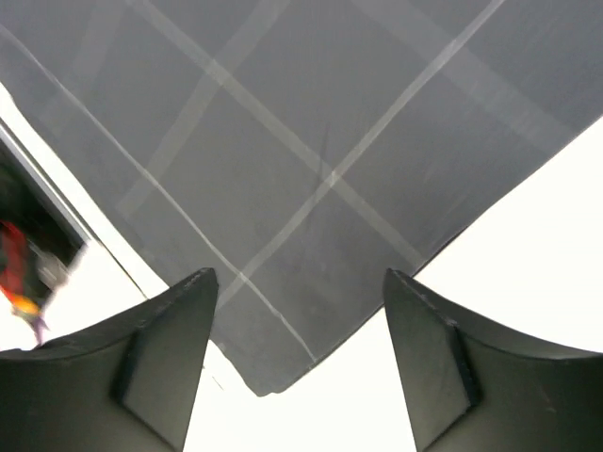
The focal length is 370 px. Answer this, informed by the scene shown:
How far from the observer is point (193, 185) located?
0.843 ft

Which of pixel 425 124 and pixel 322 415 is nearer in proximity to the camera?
pixel 425 124

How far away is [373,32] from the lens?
0.209m

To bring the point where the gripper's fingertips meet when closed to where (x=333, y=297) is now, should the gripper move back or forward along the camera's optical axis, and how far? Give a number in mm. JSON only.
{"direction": "forward", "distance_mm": 83}

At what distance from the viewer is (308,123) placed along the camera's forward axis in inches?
8.91

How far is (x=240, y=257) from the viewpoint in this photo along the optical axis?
251 mm

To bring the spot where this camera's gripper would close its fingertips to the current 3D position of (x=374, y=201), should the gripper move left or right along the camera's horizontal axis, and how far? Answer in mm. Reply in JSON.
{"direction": "right", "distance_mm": 45}

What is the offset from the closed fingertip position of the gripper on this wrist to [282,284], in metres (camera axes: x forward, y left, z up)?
(0.094, 0.010, -0.019)

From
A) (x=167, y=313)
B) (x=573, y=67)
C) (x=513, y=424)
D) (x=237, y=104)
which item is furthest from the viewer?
(x=237, y=104)

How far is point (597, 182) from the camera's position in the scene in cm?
18.2

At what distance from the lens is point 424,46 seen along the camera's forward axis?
20.1 centimetres

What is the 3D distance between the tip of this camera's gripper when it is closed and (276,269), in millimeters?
95

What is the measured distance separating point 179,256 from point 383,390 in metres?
0.165

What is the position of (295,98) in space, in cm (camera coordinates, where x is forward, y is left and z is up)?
(22.8, 0.2, 7.8)

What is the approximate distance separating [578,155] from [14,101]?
0.409m

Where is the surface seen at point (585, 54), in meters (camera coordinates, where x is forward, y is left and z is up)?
(0.178, -0.139, 0.083)

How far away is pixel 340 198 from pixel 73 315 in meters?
0.261

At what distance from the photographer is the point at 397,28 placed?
0.205 meters

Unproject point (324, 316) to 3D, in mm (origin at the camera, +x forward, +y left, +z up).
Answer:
(235, -17, -58)

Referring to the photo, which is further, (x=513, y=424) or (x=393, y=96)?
(x=393, y=96)

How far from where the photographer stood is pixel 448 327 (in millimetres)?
85

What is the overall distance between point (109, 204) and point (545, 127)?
29.2 centimetres

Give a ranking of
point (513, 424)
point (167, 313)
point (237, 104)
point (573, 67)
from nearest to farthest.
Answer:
point (513, 424) < point (167, 313) < point (573, 67) < point (237, 104)

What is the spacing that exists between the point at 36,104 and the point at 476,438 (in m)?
0.368

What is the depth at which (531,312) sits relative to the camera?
19.7 cm

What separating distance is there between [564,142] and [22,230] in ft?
1.301

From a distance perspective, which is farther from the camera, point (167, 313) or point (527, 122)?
point (527, 122)
